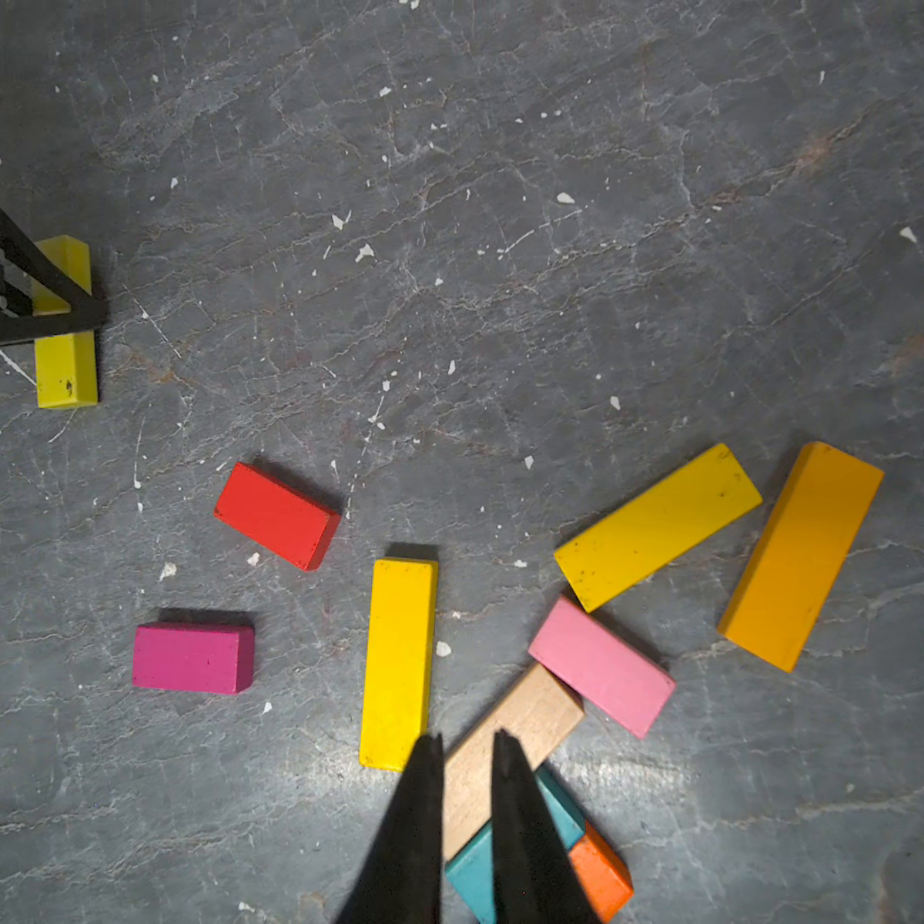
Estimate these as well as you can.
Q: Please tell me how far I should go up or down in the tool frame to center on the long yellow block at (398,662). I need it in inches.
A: Down by 4.1 in
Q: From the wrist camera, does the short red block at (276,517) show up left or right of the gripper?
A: Left
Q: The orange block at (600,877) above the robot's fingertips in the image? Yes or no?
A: No
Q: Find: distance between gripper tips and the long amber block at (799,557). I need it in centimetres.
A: Around 19.3 cm
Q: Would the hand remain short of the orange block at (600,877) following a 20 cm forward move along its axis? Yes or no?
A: No
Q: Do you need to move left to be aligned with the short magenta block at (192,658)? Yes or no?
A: Yes
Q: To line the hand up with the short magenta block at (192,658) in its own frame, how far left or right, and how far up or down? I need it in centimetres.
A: Left by 14.7 cm / down by 11.3 cm
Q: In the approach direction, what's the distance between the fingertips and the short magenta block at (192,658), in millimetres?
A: Around 131 mm
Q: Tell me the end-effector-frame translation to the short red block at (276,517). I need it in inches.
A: Left by 4.1 in / down by 2.1 in / forward by 6.4 in
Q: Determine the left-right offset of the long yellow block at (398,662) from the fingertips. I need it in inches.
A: Left by 1.6 in
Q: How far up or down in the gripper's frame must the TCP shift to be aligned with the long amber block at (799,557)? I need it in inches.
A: Down by 1.9 in
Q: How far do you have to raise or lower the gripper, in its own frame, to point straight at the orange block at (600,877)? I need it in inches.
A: Down by 6.4 in
